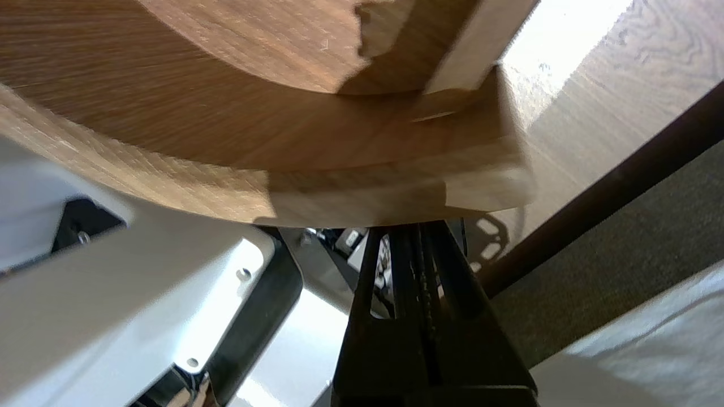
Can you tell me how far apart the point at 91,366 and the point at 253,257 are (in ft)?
0.366

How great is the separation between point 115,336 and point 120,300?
0.054 ft

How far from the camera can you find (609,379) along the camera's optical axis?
13.87 inches

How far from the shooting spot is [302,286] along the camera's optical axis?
0.242 meters

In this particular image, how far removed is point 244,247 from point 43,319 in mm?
119

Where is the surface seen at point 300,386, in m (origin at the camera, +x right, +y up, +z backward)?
(-0.046, -0.128, -0.259)

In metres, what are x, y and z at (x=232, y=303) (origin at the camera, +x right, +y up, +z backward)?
(-0.094, -0.069, -0.260)

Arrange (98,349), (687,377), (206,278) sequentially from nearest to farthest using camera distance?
1. (98,349)
2. (206,278)
3. (687,377)

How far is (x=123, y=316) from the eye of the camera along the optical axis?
0.161m

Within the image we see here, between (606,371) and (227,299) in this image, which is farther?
(606,371)

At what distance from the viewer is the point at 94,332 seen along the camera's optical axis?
0.149m

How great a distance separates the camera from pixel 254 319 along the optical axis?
260mm

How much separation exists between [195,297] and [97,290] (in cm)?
6.7

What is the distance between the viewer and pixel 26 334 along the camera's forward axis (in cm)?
13.5

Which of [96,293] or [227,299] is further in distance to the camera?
[227,299]

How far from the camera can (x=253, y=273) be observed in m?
0.256

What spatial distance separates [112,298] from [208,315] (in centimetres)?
10.1

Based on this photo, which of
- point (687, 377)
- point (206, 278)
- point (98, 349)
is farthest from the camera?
point (687, 377)

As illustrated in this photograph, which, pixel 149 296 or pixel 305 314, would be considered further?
pixel 305 314

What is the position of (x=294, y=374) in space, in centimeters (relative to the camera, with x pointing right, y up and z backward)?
(-5.0, -11.9, -25.7)

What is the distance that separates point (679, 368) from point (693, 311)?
0.053 meters

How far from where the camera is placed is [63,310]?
0.149m

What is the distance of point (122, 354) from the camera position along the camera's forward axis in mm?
177
